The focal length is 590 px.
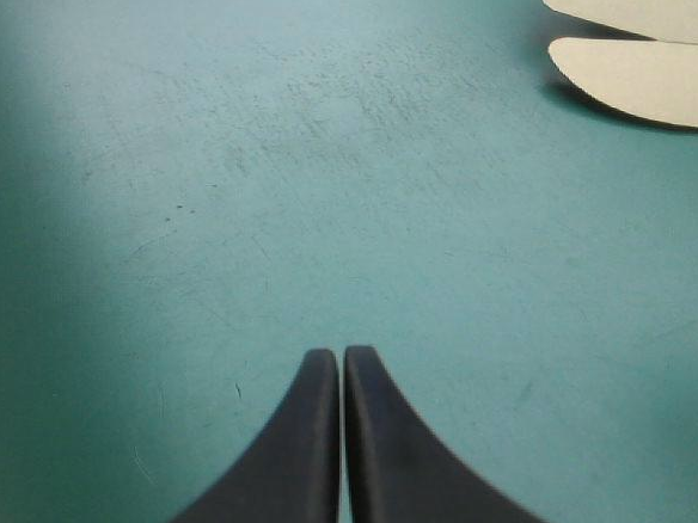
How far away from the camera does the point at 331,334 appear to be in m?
0.331

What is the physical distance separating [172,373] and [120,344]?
37 mm

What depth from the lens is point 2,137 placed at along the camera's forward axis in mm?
453

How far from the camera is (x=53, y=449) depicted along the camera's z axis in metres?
0.285

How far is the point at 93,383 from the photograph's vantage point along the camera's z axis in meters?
0.308

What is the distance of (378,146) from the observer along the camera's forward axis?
45.3cm

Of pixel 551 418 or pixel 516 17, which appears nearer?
pixel 551 418

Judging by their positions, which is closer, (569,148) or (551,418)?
(551,418)

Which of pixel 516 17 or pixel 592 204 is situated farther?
pixel 516 17

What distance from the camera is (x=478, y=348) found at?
0.328m

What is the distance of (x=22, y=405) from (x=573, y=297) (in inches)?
11.98

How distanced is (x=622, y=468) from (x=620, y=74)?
0.314 meters

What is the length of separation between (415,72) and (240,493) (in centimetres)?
50.6

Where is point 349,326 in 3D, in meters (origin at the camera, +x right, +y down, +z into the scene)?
(0.000, 0.037, 0.335)

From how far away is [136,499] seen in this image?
0.884 feet

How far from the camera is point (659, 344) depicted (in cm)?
33.1

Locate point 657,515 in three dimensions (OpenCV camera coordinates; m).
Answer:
(0.135, 0.111, 0.270)

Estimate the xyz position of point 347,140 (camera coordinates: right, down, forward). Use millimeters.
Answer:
(-1, -95, 458)

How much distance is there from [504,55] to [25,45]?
1.491 ft

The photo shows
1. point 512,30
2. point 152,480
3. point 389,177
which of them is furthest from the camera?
point 512,30

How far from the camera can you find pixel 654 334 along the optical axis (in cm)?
33.6

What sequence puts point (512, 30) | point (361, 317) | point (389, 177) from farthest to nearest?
1. point (512, 30)
2. point (389, 177)
3. point (361, 317)

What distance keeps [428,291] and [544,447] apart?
10.5 cm
